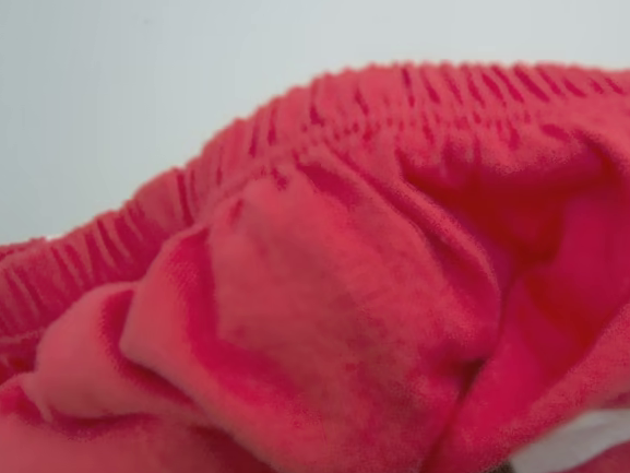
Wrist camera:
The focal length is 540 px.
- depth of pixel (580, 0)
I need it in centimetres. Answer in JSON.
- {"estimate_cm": 75.9}
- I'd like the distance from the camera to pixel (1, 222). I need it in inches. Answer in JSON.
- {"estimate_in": 23.9}
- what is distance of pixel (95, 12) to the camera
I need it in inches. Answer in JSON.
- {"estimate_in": 22.6}
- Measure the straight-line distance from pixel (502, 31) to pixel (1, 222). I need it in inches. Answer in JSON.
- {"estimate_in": 25.8}
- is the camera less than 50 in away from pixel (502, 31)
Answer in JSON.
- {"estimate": true}
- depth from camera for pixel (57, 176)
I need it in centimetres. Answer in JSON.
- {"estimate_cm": 61.0}
